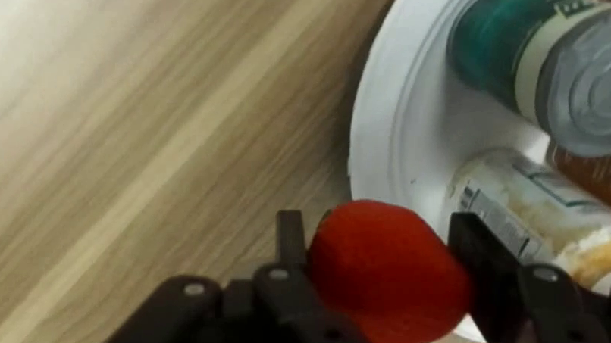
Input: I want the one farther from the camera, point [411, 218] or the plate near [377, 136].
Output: the plate near [377, 136]
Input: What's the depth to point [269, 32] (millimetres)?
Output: approx. 210 millimetres
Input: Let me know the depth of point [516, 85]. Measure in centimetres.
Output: approx. 18 centimetres
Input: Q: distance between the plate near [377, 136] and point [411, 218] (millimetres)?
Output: approx. 60 millimetres
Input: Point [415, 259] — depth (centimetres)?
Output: approx. 14 centimetres
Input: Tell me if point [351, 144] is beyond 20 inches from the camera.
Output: no
